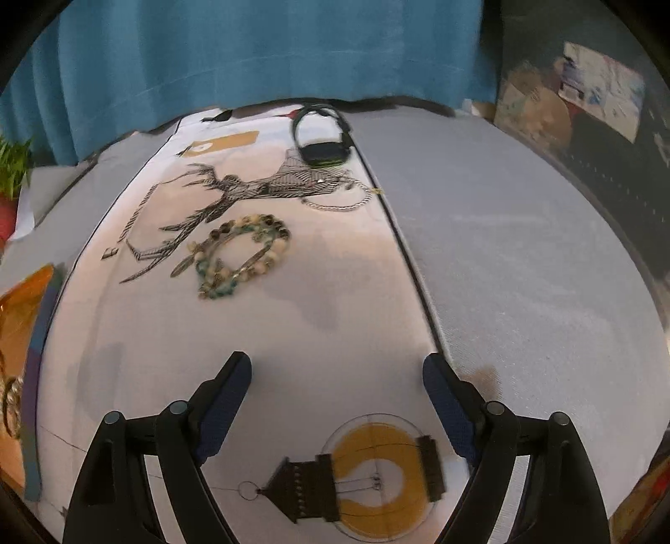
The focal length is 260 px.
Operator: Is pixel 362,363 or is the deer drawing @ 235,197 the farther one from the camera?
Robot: the deer drawing @ 235,197
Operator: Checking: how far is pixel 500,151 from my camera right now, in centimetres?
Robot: 31.0 cm
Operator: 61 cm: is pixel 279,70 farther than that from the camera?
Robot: no
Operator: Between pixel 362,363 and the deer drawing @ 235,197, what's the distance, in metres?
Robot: 0.179 m
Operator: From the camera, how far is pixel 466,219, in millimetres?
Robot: 191 mm
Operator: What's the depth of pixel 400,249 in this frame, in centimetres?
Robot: 16.9 cm
